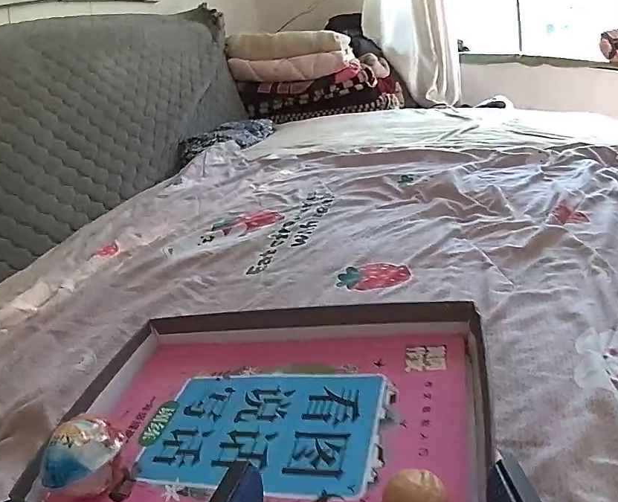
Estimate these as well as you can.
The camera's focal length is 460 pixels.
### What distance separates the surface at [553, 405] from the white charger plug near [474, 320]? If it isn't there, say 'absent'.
absent

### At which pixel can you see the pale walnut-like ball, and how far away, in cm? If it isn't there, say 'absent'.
[416, 497], 18.3 cm

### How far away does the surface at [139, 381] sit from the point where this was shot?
approx. 38.1 cm

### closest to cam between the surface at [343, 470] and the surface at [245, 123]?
the surface at [343, 470]

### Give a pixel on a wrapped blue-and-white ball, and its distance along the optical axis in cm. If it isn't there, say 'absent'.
[81, 454], 24.3 cm

